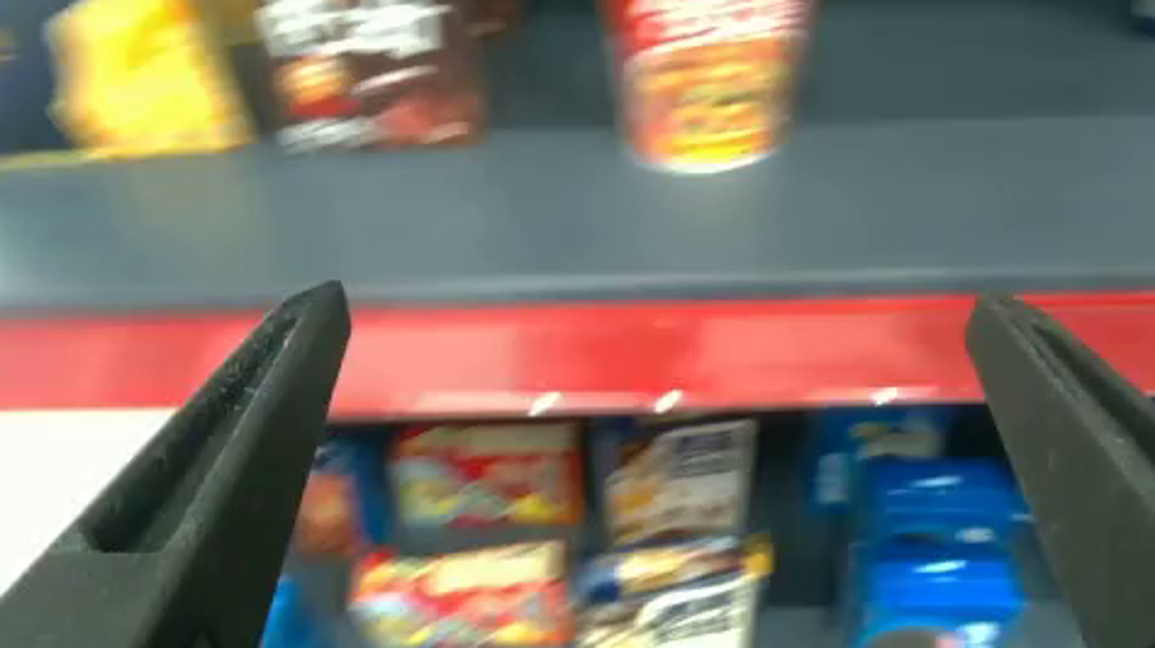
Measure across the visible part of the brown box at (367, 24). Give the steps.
True span ~ 9.2 cm
Opposite edges: (262, 33), (466, 16)
Span in the image = sqrt((466 - 262)**2 + (33 - 16)**2) = 205 px
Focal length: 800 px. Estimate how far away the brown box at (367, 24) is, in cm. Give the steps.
Distance = focal length * true span / span in the image = 800 * 9.2 / 205 = 35.9 cm
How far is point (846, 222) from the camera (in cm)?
33.3
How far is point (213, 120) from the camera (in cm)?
38.8
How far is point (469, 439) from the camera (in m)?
0.627
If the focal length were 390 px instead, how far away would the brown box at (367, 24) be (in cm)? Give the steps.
Distance = focal length * true span / span in the image = 390 * 9.2 / 205 = 17.5 cm
